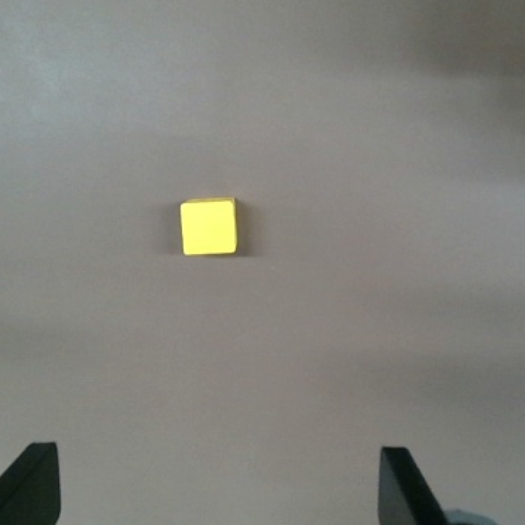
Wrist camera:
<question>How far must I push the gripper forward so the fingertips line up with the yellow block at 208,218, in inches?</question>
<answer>14.2 inches</answer>
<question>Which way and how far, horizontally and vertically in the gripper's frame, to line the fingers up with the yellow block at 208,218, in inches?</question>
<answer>1.4 inches to the left; 2.4 inches up</answer>
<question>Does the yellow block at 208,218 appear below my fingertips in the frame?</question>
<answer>no</answer>
